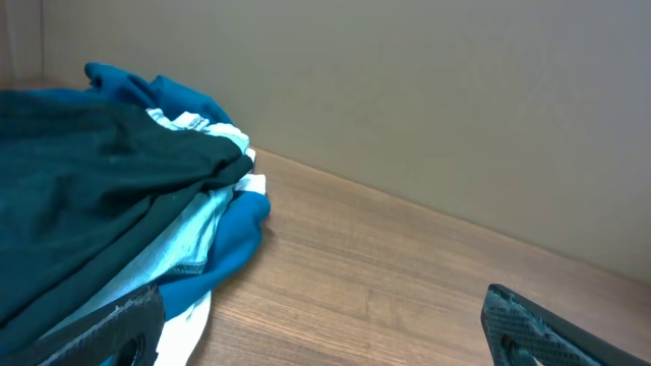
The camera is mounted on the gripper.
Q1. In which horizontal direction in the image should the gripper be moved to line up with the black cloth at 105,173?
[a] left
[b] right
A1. a

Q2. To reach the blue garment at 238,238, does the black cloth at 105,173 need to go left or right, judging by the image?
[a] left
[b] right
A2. b

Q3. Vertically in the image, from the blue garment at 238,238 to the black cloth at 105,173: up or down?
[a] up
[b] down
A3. a

